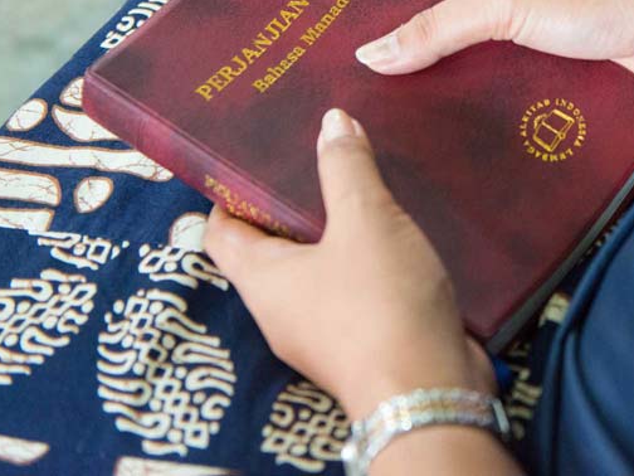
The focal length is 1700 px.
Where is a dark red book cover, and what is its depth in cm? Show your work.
Location: (427, 130)
Edge pixels: (160, 14), (623, 195)
Apparent span = √((623 - 160)² + (195 - 14)²) = 497 px
Physical span ≈ 17.8 cm
Distance = focal length · physical span / apparent span = 1700 · 17.8 / 497 = 60.9 cm
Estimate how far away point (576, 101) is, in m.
0.630
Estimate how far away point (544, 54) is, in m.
0.636
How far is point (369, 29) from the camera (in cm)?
62.3
